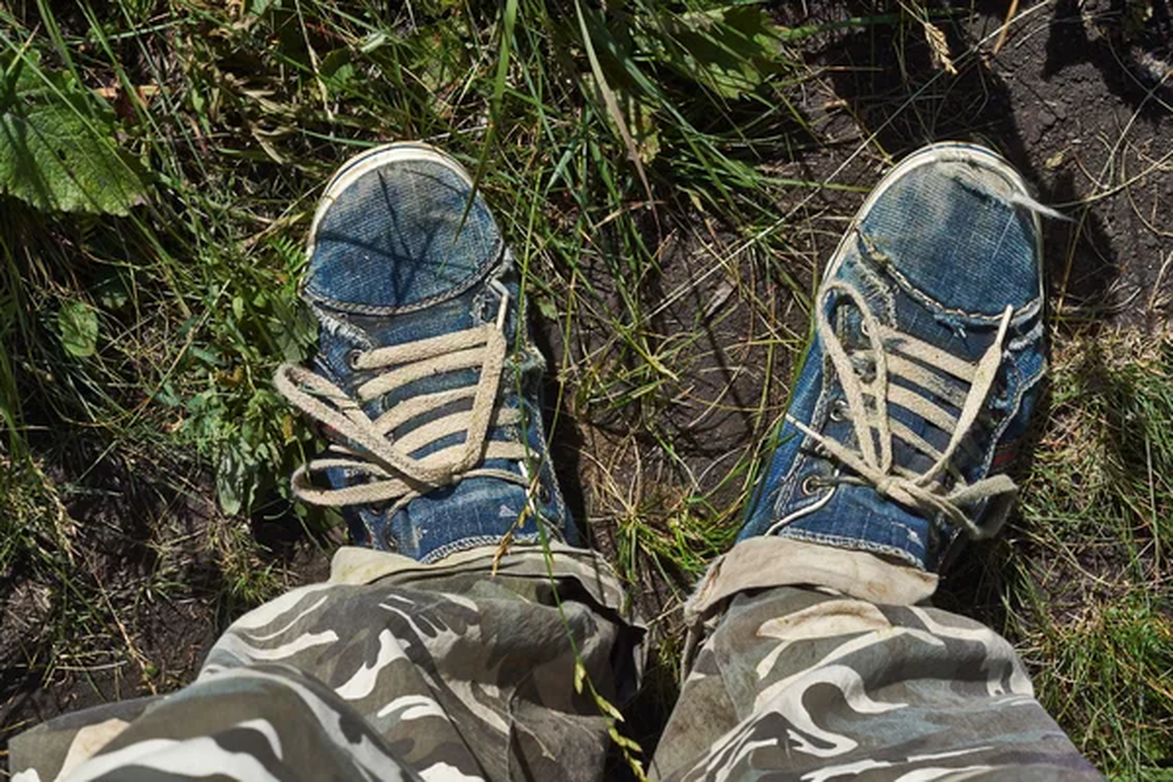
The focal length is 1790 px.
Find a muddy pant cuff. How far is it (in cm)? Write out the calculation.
Location: (483, 564)
Edge pixels: (331, 564), (616, 575)
Size in the image = sqrt((616 - 331)^2 + (575 - 564)^2) = 285 px
Physical size: about 13.2 cm
Depth = focal length * physical size / size in the image = 1790 * 13.2 / 285 = 82.9 cm
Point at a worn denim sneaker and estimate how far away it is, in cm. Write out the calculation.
Location: (915, 366)
Edge pixels: (857, 546), (986, 151)
Size in the image = sqrt((986 - 857)^2 + (546 - 151)^2) = 416 px
Physical size: about 20.2 cm
Depth = focal length * physical size / size in the image = 1790 * 20.2 / 416 = 86.9 cm
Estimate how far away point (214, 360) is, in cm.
87.6
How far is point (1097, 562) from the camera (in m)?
0.901
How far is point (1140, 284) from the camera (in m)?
0.881
